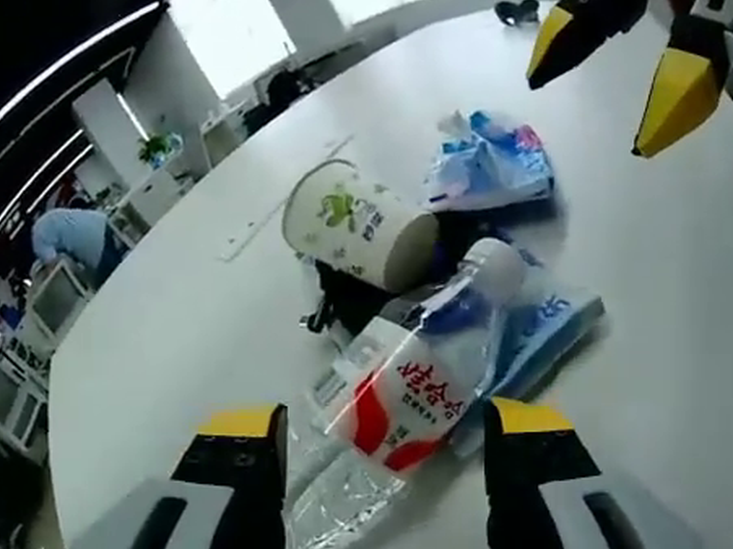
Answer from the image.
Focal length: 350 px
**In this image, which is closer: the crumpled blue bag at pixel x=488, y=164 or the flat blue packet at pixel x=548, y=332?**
the flat blue packet

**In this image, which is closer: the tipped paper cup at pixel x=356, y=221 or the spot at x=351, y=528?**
the spot at x=351, y=528

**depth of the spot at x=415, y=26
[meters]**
2.054 meters

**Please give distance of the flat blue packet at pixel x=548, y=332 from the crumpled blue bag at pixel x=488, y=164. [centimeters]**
12.0 centimeters

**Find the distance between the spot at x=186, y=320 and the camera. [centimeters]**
35.5 centimeters

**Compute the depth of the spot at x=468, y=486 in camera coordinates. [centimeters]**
13.1 centimeters

